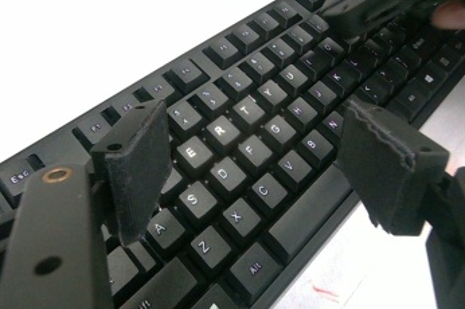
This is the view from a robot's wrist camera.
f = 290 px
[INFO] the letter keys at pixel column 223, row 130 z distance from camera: 15 cm.
